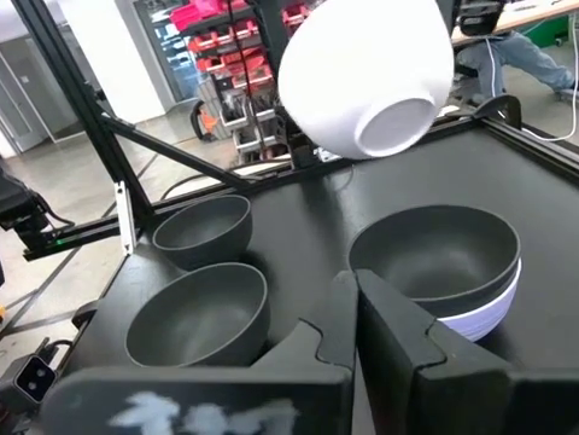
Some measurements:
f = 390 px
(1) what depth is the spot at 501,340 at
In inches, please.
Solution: 13.4
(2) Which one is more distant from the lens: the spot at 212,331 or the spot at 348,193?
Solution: spot at 348,193
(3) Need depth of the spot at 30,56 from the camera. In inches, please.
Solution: 199.6
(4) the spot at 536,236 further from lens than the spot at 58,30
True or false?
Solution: False.
